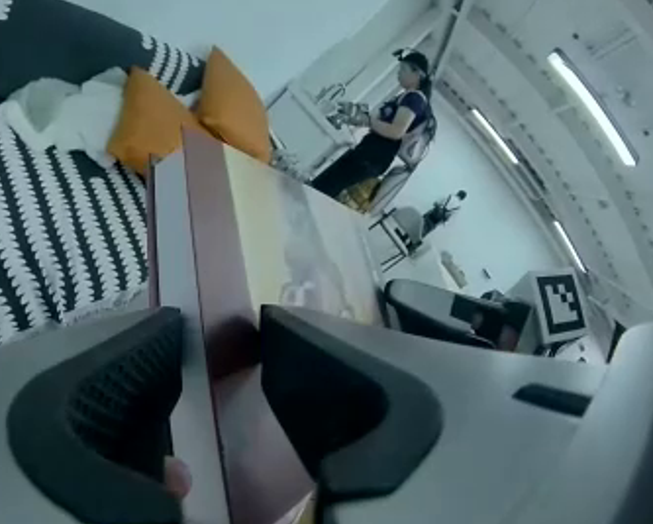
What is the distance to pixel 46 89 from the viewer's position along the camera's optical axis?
1.419 ft

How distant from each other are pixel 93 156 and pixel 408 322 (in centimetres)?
78.6

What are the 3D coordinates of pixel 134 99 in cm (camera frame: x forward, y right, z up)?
(58.5, -49.4, 41.6)

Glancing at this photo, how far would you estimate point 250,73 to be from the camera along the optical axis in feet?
4.35

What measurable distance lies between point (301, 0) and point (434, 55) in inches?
180.48

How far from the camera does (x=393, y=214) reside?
390.0cm

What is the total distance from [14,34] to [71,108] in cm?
25.2

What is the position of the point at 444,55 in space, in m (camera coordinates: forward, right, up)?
(4.438, 2.273, 3.267)

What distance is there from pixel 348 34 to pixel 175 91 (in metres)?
1.46

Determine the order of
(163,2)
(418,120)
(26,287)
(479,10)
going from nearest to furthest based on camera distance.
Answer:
(26,287) → (163,2) → (418,120) → (479,10)

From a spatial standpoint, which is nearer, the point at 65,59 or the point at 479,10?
the point at 65,59

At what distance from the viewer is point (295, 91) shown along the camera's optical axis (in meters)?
1.79

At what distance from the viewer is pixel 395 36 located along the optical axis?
119.74 inches

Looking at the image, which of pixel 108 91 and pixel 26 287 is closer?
pixel 26 287

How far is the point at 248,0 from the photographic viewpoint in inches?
33.39

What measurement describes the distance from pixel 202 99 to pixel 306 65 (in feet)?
3.79

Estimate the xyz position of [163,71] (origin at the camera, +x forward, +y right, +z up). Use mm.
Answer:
(777, -543, 653)

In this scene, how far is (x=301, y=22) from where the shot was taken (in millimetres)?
1237

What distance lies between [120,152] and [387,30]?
3.32 metres

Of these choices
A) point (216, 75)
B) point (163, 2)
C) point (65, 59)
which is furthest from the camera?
point (216, 75)

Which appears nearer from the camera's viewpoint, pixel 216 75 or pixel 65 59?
pixel 65 59

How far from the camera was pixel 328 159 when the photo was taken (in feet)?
7.38

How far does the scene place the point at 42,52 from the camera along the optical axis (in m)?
0.37
